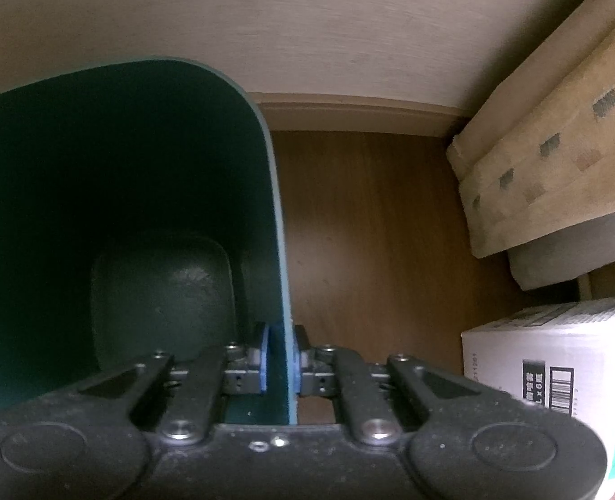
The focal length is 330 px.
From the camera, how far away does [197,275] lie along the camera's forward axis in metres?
0.302

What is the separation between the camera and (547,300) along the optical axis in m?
0.527

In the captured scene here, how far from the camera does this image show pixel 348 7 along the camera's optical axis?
0.255 metres

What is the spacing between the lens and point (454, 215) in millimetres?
521

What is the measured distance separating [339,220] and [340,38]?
24.7 cm

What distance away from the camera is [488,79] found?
0.376 m

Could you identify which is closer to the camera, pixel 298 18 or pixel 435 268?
pixel 298 18

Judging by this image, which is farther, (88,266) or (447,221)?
(447,221)

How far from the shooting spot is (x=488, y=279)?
516 millimetres

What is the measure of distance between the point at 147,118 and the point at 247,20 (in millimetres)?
187

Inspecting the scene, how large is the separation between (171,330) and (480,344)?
16.75 inches

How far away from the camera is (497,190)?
1.389 ft

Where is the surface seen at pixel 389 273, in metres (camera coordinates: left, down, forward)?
(-0.119, 0.033, 0.470)

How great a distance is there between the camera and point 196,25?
24.6 cm

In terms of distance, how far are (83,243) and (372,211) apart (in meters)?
0.381

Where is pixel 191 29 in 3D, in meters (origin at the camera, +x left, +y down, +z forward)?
(0.105, -0.211, 0.249)

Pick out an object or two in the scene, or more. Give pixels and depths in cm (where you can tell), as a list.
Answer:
- wooden floor (369, 226): 47.6 cm
- white cardboard box (549, 352)
- dark green trash bin (63, 217): 20.7 cm
- beige cushion (558, 136)

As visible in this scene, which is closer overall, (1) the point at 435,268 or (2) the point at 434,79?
(2) the point at 434,79
